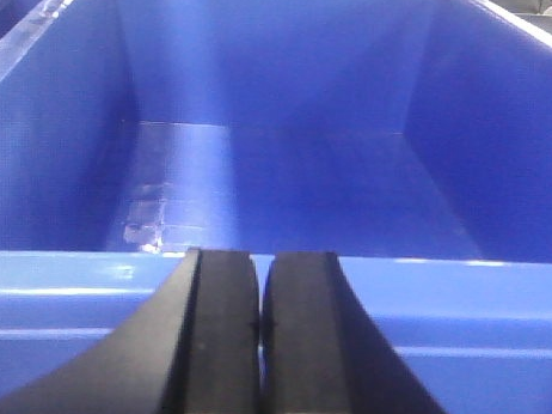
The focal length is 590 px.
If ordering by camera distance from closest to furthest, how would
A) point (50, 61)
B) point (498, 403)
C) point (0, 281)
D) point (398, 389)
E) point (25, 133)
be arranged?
1. point (398, 389)
2. point (0, 281)
3. point (498, 403)
4. point (25, 133)
5. point (50, 61)

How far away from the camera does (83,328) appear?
14.9 centimetres

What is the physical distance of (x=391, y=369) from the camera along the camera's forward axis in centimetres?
8.2

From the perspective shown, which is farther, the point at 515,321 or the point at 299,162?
the point at 299,162

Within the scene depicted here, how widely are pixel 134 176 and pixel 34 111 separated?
0.668 ft

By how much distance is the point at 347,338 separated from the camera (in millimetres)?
88

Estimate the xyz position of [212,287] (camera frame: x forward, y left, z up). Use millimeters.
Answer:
(105, 11, -14)

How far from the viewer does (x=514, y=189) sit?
1.416ft

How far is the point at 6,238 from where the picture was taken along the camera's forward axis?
282mm

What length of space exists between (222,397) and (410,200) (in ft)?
1.528

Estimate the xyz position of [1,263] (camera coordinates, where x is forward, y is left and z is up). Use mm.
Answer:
(147, 68, -14)

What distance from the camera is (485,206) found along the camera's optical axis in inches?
18.48

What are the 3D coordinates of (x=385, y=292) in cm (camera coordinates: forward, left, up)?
(15.3, -2.7, -2.1)

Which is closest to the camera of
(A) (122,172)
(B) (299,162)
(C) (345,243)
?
(C) (345,243)

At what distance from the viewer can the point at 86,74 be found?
43.4cm

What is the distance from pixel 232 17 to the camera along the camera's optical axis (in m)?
0.565

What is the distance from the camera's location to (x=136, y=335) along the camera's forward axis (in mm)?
86

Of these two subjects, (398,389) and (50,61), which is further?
(50,61)

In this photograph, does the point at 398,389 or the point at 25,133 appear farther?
the point at 25,133

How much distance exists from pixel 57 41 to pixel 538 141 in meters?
0.320

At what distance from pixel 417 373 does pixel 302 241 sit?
0.275m

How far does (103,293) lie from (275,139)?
0.475 metres

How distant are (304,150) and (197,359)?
0.513m
